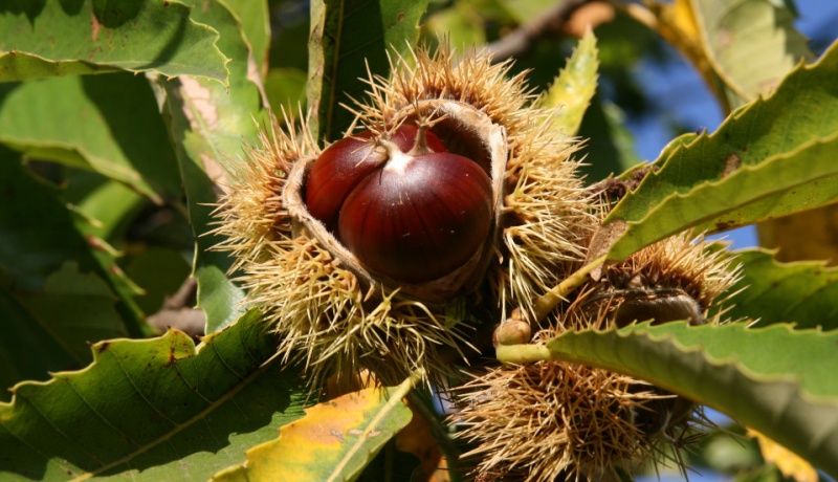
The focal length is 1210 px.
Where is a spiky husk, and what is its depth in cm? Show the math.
Pixel: (392, 314)
Edge pixels: (247, 302), (574, 148)
Size in the image = sqrt((574 - 247)^2 + (302 - 148)^2) = 361 px
Real size ≈ 6.9 cm
Distance = focal length * real size / size in the image = 1210 * 6.9 / 361 = 23.1 cm
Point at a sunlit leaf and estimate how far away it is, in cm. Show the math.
Pixel: (574, 87)
Edge pixels: (560, 131), (592, 33)
Size in the image = sqrt((592 - 560)^2 + (131 - 33)^2) = 103 px
Real size ≈ 2.4 cm
Distance = focal length * real size / size in the image = 1210 * 2.4 / 103 = 28.2 cm
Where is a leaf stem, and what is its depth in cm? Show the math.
Pixel: (564, 289)
Edge pixels: (534, 313), (603, 255)
Size in the image = sqrt((603 - 534)^2 + (313 - 255)^2) = 90 px
Real size ≈ 1.7 cm
Distance = focal length * real size / size in the image = 1210 * 1.7 / 90 = 22.9 cm
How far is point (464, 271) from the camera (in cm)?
22.5
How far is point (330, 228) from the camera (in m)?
0.231
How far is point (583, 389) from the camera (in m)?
0.218
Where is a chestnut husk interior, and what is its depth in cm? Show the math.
Pixel: (457, 139)
Edge pixels: (339, 259), (505, 133)
Size in the image = sqrt((505 - 339)^2 + (259 - 133)^2) = 208 px
Real size ≈ 4.0 cm
Distance = focal length * real size / size in the image = 1210 * 4.0 / 208 = 23.3 cm
